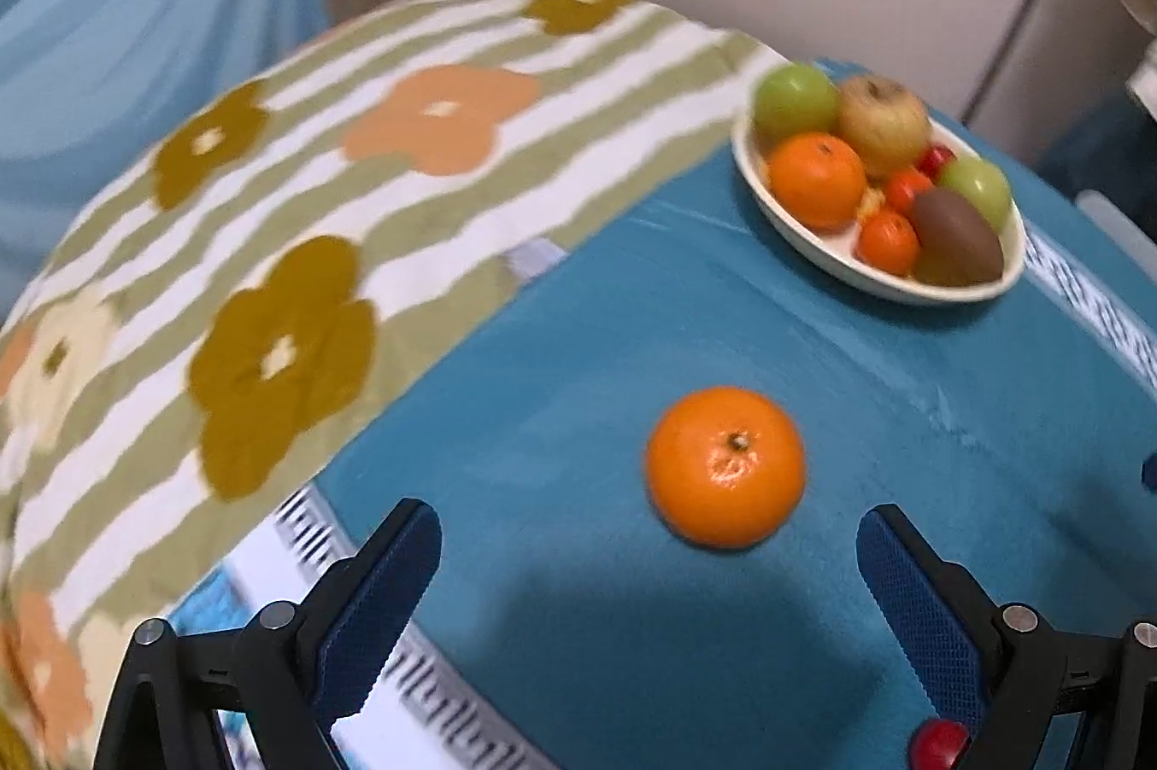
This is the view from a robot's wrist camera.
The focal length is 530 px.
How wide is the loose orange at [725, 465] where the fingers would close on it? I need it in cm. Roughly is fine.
6 centimeters.

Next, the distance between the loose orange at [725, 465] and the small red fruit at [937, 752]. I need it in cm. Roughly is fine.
15 centimeters.

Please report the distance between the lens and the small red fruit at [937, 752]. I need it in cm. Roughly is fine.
14 centimeters.

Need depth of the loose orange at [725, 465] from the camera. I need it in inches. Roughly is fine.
7 inches.

